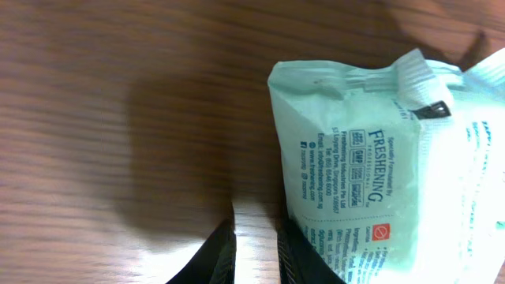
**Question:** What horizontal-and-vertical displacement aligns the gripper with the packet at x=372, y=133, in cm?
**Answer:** right 3.9, up 3.9

